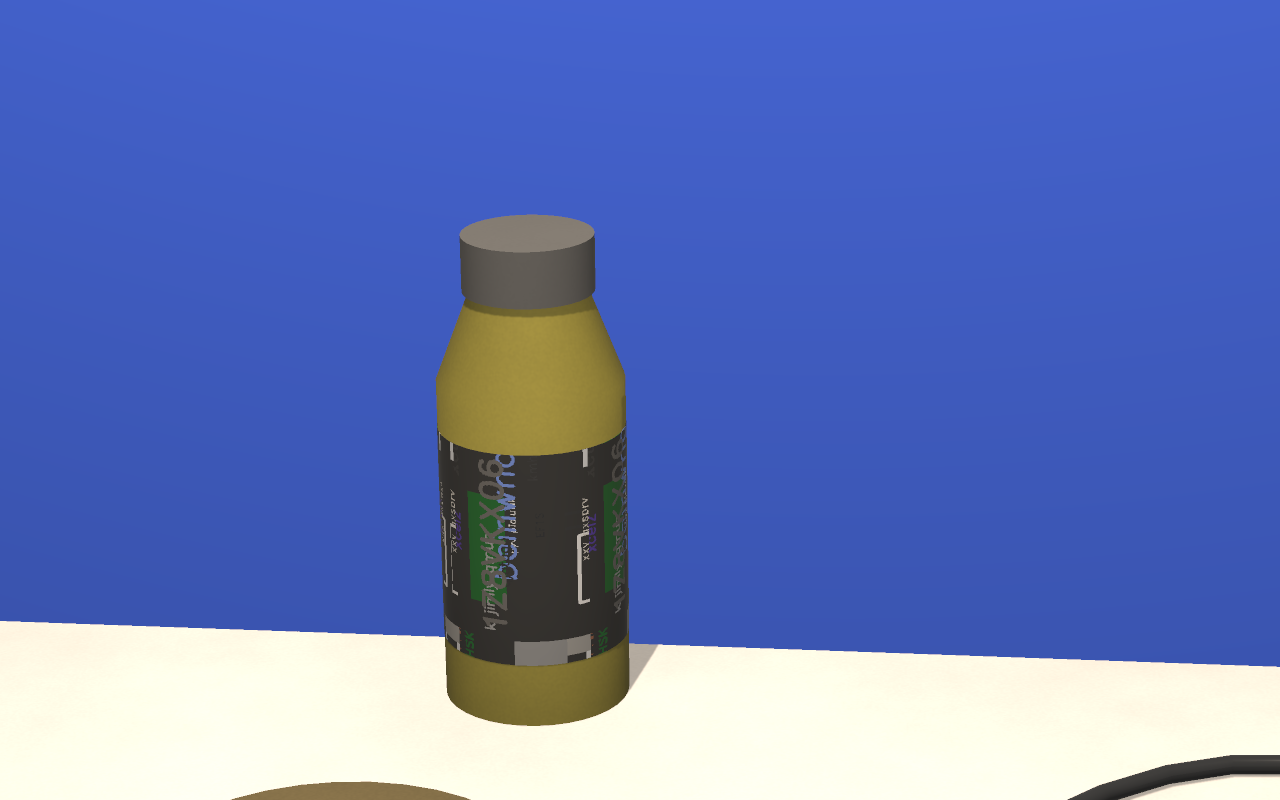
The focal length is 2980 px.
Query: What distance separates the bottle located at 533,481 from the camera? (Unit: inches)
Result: The depth at the bottle located at 533,481 is 25.9 inches.
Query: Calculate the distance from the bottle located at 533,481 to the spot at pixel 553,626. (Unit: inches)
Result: The vector from the bottle located at 533,481 to the spot at pixel 553,626 has a length of 1.4 inches.
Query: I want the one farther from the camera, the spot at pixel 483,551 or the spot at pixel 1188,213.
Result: Out of the spot at pixel 483,551 and the spot at pixel 1188,213, the one further from the camera is the spot at pixel 1188,213.
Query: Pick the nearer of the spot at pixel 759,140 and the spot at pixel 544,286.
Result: Between the spot at pixel 759,140 and the spot at pixel 544,286, the one that comes first in depth is the spot at pixel 544,286.
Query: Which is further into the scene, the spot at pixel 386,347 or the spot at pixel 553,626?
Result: When the spot at pixel 386,347 and the spot at pixel 553,626 are compared by camera distance, the farther is the spot at pixel 386,347.
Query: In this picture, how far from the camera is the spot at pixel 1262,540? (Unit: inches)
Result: From the look of it, the spot at pixel 1262,540 is 38.2 inches from the camera.
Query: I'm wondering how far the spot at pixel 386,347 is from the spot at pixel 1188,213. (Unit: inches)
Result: The real-world distance between the spot at pixel 1188,213 and the spot at pixel 386,347 is approximately 10.4 inches.
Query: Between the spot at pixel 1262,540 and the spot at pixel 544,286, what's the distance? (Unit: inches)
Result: The spot at pixel 544,286 lies at a distance from the spot at pixel 1262,540 of about 15.6 inches.
